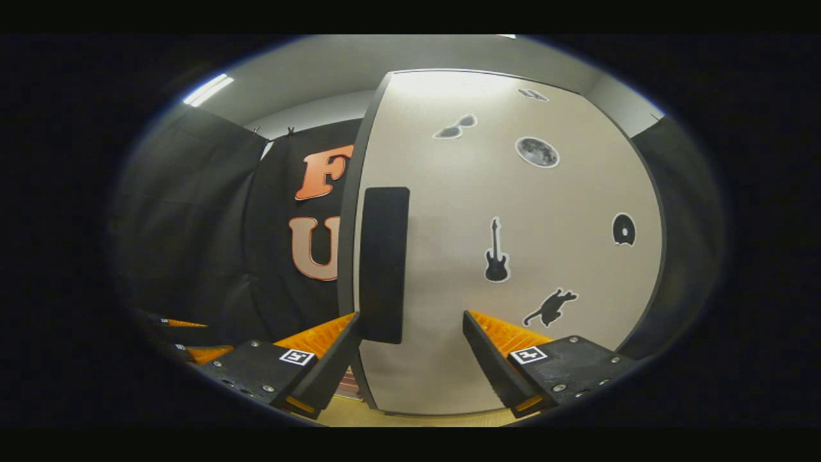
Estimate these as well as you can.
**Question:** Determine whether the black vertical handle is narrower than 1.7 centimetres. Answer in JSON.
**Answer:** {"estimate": false}

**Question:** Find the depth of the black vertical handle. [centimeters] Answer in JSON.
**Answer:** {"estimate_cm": 14.6}

